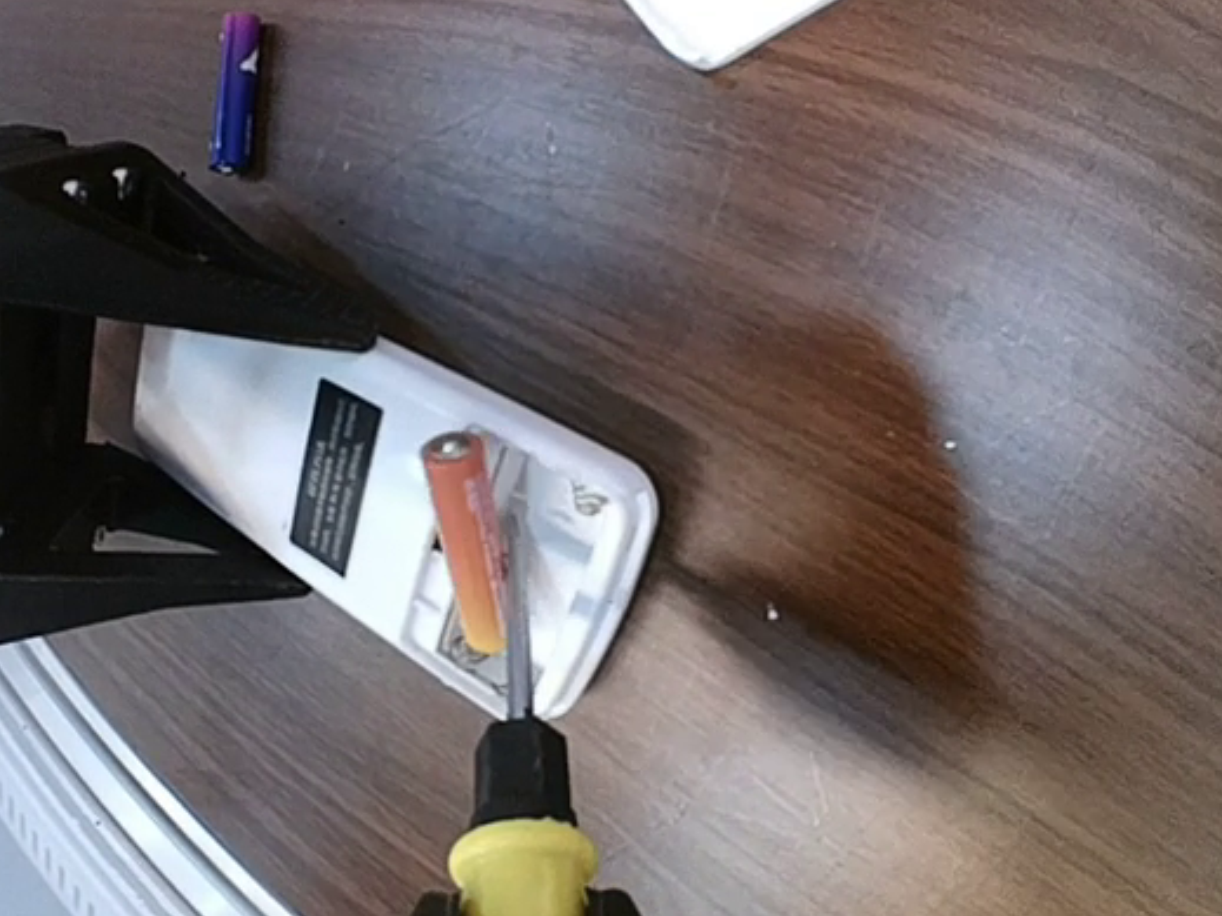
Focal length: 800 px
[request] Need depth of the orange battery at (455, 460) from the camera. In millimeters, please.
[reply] Roughly 131 millimeters from the viewpoint.
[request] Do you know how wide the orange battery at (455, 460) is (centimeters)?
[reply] Roughly 1.0 centimeters.
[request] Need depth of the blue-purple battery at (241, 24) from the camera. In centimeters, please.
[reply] Maybe 17.0 centimeters.
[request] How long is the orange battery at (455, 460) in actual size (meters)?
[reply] Looks like 0.040 meters.
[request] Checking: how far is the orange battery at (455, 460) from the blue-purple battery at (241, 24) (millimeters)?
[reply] I get 135 millimeters.
